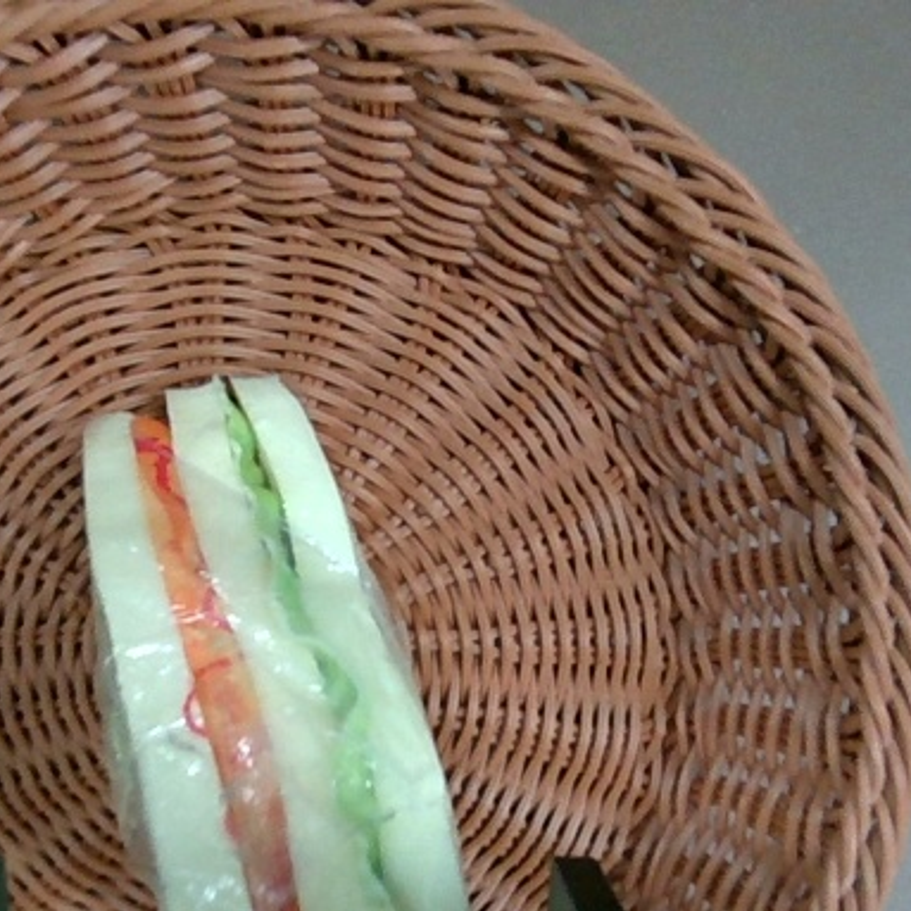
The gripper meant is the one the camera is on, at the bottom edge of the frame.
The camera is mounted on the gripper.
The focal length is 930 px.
What depth does the camera see the sandwich seen at (x=262, y=786) at (mm)?
Answer: About 148 mm.
Across and up/down, how far is the sandwich seen at (x=262, y=786) from where the TCP is pointing (mm)?
Answer: Left 2 mm; up 22 mm.
